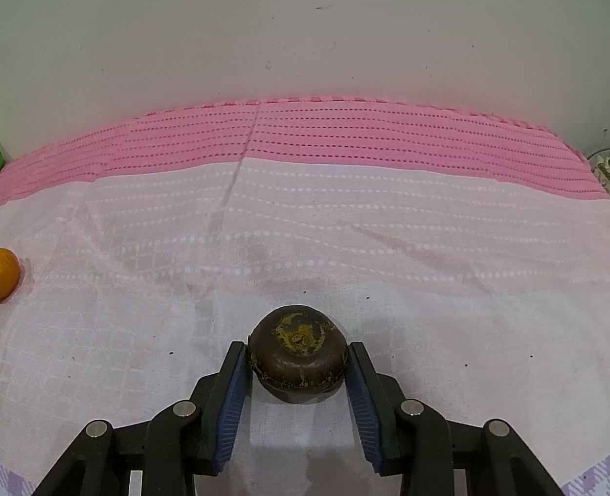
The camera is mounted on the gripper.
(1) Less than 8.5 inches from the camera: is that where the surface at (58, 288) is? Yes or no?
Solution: yes
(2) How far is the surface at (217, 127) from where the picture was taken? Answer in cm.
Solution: 28 centimetres
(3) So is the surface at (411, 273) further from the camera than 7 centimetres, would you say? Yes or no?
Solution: yes
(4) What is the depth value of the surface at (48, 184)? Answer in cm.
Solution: 23 centimetres
